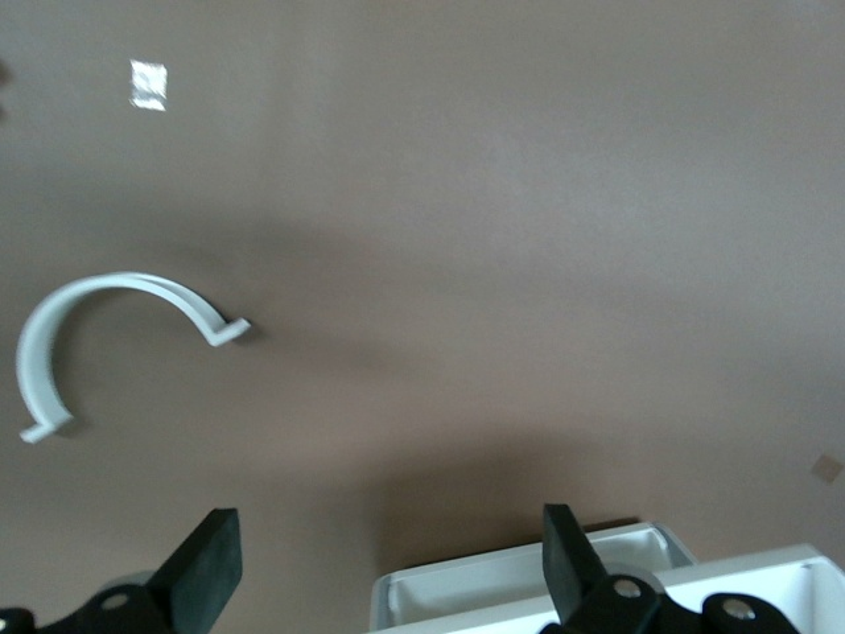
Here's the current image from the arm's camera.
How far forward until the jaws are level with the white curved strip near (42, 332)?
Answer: 0.237 metres
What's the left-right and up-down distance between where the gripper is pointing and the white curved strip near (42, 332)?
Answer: 0.291 metres left; 0.034 metres up
